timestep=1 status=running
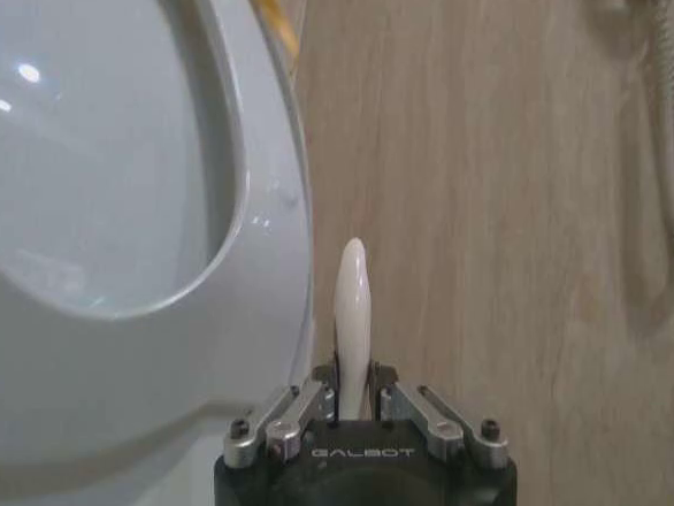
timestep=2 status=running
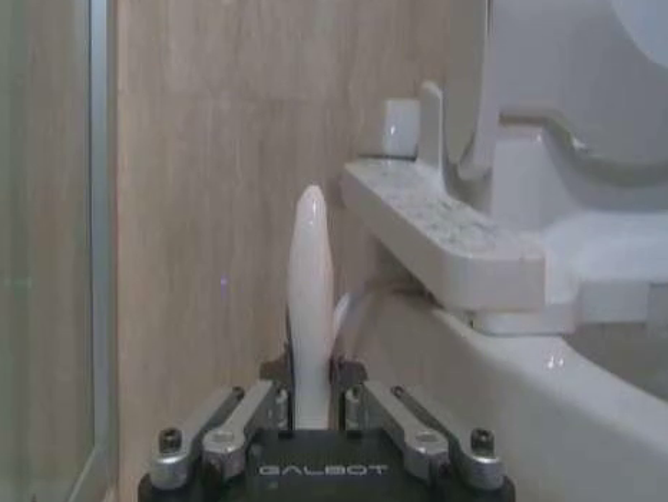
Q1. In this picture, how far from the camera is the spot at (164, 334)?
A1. 65.5 centimetres

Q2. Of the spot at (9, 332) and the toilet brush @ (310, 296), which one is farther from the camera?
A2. the spot at (9, 332)

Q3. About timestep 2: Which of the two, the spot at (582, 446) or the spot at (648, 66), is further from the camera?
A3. the spot at (648, 66)

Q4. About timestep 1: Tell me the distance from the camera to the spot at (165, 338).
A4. 24.1 centimetres

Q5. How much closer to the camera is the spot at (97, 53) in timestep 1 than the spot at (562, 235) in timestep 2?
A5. 15.2 centimetres

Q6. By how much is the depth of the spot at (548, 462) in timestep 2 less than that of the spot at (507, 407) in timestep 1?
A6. 17.0 centimetres

